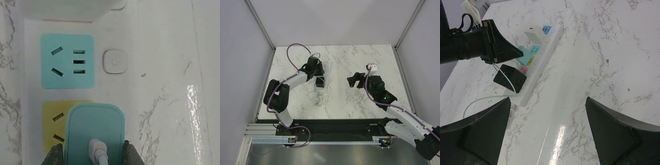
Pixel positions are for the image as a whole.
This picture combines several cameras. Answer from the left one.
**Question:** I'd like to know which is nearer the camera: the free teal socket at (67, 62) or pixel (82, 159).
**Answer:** pixel (82, 159)

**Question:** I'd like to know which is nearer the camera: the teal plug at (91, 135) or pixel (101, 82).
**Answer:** teal plug at (91, 135)

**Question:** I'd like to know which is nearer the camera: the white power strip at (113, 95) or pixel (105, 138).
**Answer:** pixel (105, 138)

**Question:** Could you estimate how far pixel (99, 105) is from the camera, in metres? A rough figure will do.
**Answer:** 0.14

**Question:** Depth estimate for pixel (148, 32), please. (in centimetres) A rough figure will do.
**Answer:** 25

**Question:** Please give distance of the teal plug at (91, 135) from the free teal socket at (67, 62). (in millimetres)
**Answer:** 70

